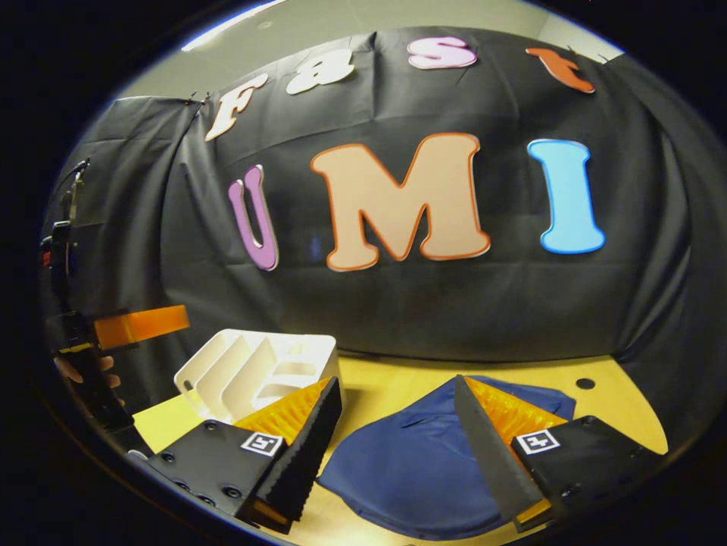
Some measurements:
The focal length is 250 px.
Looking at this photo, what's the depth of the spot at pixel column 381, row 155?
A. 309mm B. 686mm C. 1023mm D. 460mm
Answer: D.
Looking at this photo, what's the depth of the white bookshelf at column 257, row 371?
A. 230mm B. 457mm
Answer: B.
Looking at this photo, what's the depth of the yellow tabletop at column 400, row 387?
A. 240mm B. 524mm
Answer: B.
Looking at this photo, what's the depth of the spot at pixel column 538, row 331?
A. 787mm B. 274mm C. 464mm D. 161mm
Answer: C.
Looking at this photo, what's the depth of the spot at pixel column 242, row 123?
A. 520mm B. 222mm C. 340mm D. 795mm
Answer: A.
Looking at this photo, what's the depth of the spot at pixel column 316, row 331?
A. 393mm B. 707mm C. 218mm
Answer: B.
